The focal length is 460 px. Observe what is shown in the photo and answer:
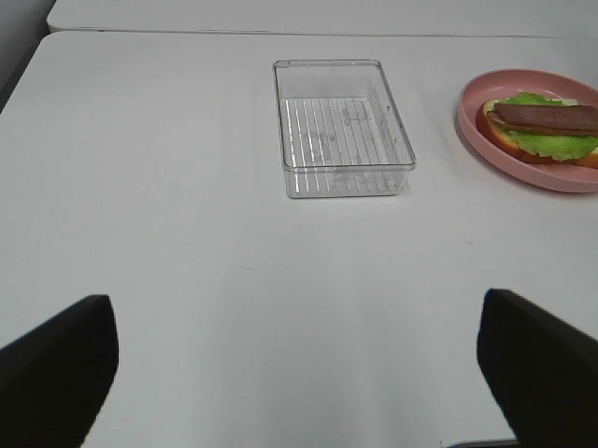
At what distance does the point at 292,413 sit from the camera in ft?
1.11

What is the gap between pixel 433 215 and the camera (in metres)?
0.48

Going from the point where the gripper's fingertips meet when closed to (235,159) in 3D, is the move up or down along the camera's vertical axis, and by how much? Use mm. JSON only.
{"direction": "up", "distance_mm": 82}

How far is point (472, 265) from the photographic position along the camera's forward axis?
0.44 meters

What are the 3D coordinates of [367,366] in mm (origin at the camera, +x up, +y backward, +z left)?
(-129, -366, -56)

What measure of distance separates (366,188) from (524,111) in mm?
216

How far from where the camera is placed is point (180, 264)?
419 mm

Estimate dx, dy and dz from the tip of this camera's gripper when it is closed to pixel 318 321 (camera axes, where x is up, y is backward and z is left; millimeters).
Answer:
(-68, -268, -18)

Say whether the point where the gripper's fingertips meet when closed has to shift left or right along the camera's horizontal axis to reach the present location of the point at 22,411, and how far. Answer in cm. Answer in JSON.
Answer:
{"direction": "left", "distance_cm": 4.8}

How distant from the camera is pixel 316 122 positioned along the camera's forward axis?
56.5cm

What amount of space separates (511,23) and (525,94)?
237mm

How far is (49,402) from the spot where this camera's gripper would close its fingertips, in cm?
5.7

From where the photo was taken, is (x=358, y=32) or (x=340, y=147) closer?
(x=340, y=147)

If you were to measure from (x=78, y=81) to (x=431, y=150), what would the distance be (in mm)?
447

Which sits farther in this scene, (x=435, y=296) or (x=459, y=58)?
(x=459, y=58)

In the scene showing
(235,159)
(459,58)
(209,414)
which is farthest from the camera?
(459,58)

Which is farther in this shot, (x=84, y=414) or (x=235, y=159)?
(x=235, y=159)

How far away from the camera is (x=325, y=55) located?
664mm

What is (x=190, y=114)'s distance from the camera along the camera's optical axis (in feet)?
1.84

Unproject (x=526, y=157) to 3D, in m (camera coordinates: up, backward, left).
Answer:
(0.051, -0.514, -0.254)

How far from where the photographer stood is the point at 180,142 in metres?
0.53

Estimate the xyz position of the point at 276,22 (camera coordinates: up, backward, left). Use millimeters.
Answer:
(279, -714, 33)

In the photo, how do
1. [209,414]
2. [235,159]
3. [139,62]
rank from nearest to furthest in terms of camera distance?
1. [209,414]
2. [235,159]
3. [139,62]

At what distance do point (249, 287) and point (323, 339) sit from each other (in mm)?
79

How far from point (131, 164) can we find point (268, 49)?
0.28 m

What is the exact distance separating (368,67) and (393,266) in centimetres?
26.5

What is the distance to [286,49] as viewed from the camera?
66.9 centimetres
